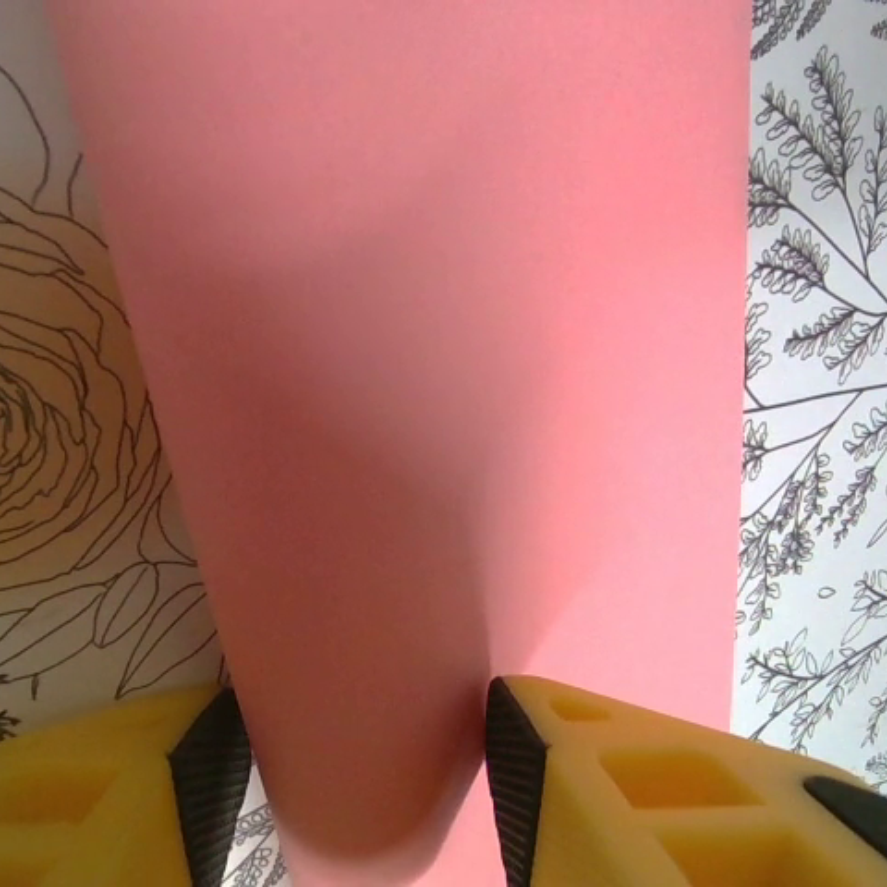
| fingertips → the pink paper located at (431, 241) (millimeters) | 59 |
